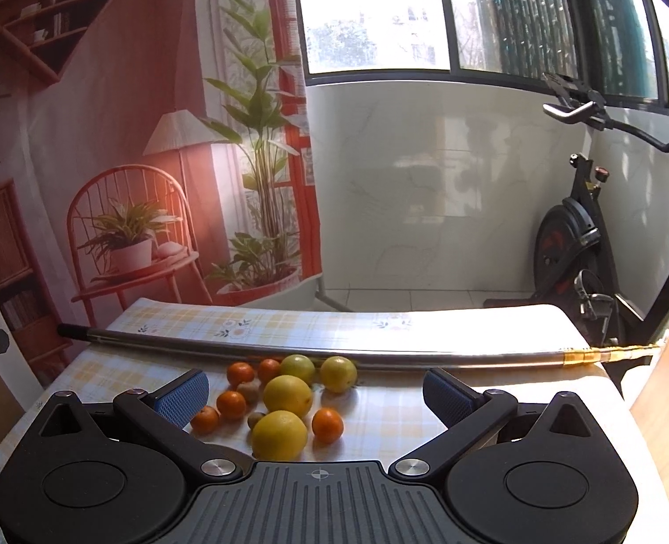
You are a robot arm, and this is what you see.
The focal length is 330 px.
**Compare the depth of the point at <170, 243> and the point at <520, 224>. Which is farther? Return JSON.**
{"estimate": "point at <520, 224>"}

**Along the viewing direction, how far away is the point at <493, 300> in mm? Return JSON.**
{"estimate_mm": 1422}

**Of the point at <597, 293> and the point at <116, 351>, which is a longer way from the camera? Return JSON.**
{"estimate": "point at <597, 293>"}

